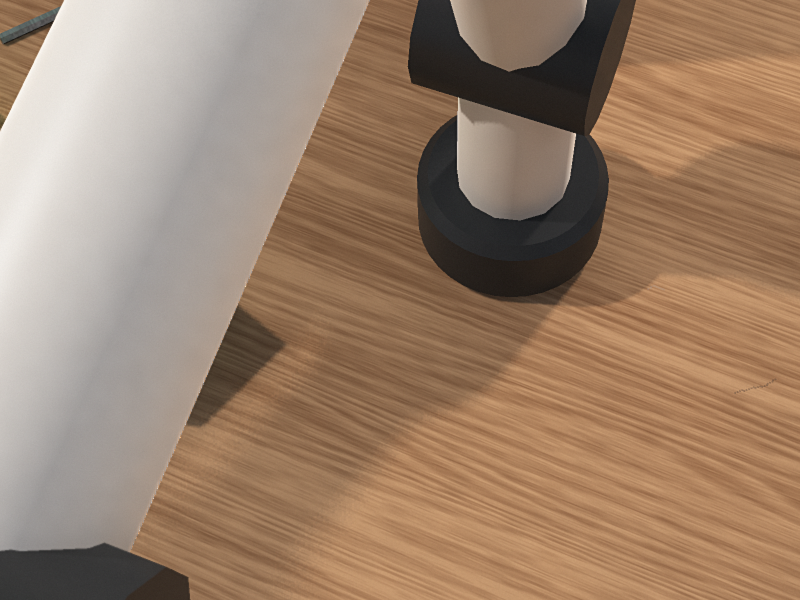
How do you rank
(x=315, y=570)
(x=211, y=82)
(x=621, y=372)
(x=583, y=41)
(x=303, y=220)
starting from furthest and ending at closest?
(x=303, y=220)
(x=621, y=372)
(x=315, y=570)
(x=583, y=41)
(x=211, y=82)

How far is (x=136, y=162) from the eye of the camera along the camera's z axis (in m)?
0.20

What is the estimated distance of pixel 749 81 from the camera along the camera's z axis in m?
0.60

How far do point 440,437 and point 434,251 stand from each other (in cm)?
7.2

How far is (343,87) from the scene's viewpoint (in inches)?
23.88

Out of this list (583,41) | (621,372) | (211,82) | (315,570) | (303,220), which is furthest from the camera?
(303,220)

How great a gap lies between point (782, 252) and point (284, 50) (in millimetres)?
391

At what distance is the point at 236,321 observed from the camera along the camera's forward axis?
55.5 cm

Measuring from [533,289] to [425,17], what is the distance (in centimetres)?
13.5

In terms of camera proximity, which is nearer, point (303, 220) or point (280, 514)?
point (280, 514)

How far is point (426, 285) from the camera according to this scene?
56.1 centimetres

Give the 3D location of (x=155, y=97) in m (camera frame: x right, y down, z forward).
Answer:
(-0.033, -0.028, 0.200)

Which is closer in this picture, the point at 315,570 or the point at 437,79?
the point at 437,79

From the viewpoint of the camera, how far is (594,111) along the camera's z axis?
46.8cm

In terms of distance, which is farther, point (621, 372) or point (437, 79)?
point (621, 372)

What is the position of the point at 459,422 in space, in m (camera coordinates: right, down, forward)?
(0.022, 0.045, 0.533)

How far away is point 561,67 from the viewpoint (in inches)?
17.45

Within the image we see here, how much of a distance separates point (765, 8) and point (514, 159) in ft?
0.60

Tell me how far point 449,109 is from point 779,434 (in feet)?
0.61

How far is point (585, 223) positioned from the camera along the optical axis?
0.53m

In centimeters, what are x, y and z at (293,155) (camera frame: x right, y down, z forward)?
(-1.6, -2.1, 21.6)

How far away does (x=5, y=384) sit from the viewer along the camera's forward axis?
0.19m

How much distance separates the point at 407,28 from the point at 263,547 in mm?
234
